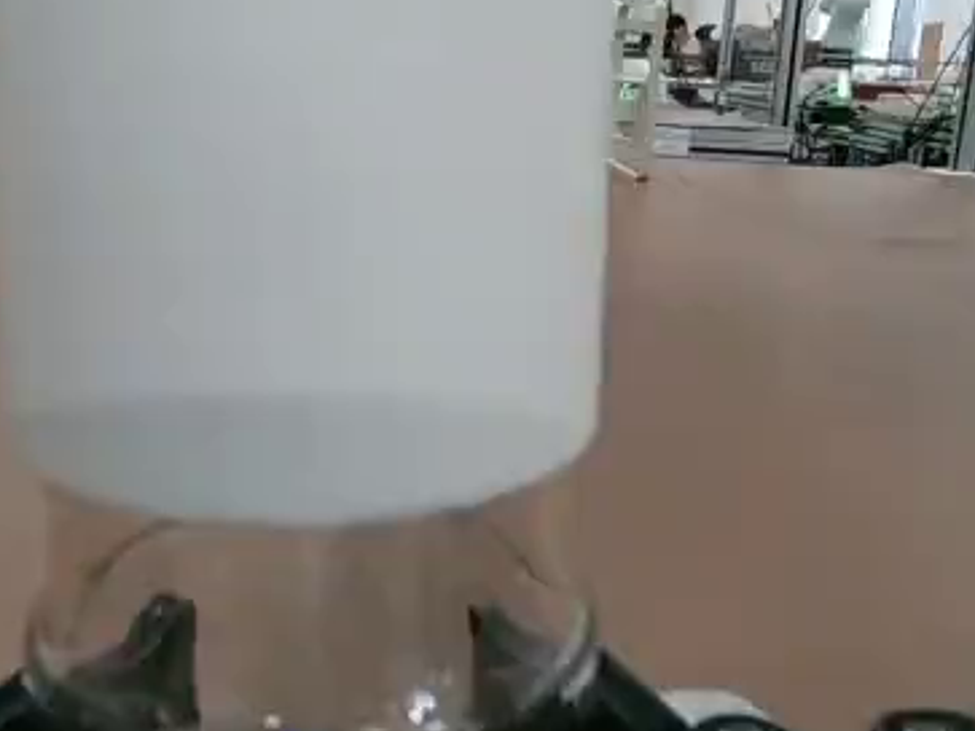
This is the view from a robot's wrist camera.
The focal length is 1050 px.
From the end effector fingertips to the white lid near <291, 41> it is 9.6 centimeters.
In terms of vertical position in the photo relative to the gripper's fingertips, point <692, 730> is further down.
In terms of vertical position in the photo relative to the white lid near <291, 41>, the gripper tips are further down.
